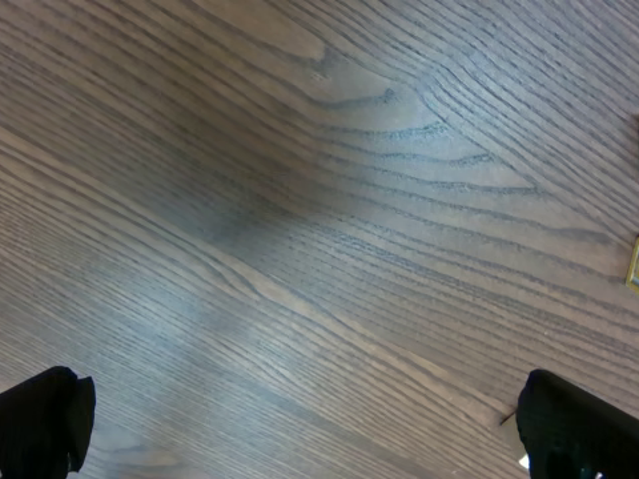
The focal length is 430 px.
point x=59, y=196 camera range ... 232 mm.
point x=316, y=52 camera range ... 212 mm.
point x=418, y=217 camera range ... 242 mm.
